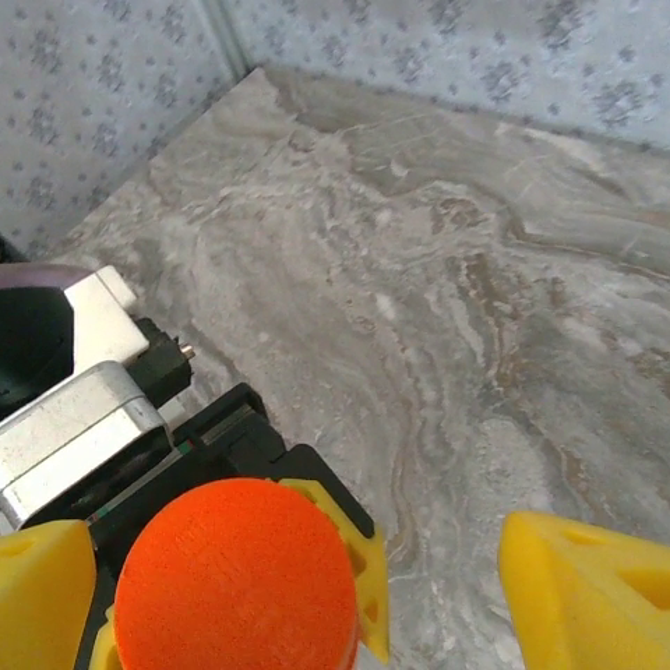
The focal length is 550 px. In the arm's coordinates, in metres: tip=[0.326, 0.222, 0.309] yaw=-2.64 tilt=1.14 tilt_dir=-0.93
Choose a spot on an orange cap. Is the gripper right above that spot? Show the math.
Orange cap: pixel (236, 582)
Where the gripper would land: (324, 572)
Error right in the image ≈ -0.017 m
Error up in the image ≈ -0.001 m
Image right, in the arm's axes = (cos(yaw), sin(yaw)) = (cos(-2.64), sin(-2.64)) = (-0.877, -0.481)
Image up, in the arm's axes = (-sin(yaw), cos(yaw)) = (0.481, -0.877)
Move = error right × image right + error up × image up = -0.017 × (-0.877, -0.481) + (-0.001) × (0.481, -0.877) = (0.014, 0.009) m
Goal = tip + move = (0.326, 0.222) + (0.014, 0.009) = (0.340, 0.231) m
Length of the move = √(0.014² + 0.009²) = 0.017 m
Lined up (within 0.02 m)? 0.017 < 0.02, so yes
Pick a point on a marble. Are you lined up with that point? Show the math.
Marble: pixel (475, 306)
Where the gripper would land: (324, 572)
Error right in the image ≈ 0.077 m
Error up in the image ≈ 0.269 m
Image right, in the arm's axes = (cos(yaw), sin(yaw)) = (cos(-2.64), sin(-2.64)) = (-0.877, -0.481)
Image up, in the arm's axes = (-sin(yaw), cos(yaw)) = (0.481, -0.877)
Move = error right × image right + error up × image up = 0.077 × (-0.877, -0.481) + 0.269 × (0.481, -0.877) = (0.062, -0.273) m
Goal = tip + move = (0.326, 0.222) + (0.062, -0.273) = (0.388, -0.051) m
Length of the move = √(0.062² + (-0.273)²) = 0.280 m
Lined up (within 0.02 m)? 0.280 ≥ 0.02, so no
